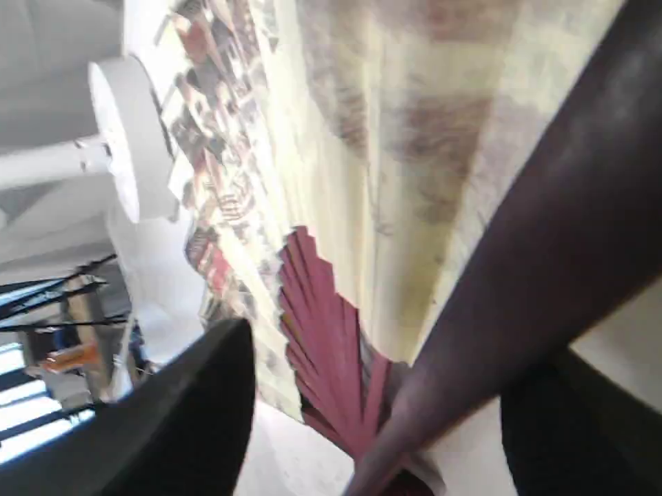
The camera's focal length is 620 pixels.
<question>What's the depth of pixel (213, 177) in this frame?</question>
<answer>~15.4 in</answer>
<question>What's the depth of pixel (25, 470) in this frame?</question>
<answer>~2.7 in</answer>
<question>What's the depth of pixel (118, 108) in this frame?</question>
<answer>~18.6 in</answer>
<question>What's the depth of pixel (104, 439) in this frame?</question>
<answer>~3.0 in</answer>
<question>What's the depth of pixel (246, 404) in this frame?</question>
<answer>~4.5 in</answer>
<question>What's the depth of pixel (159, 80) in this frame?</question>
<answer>~17.9 in</answer>
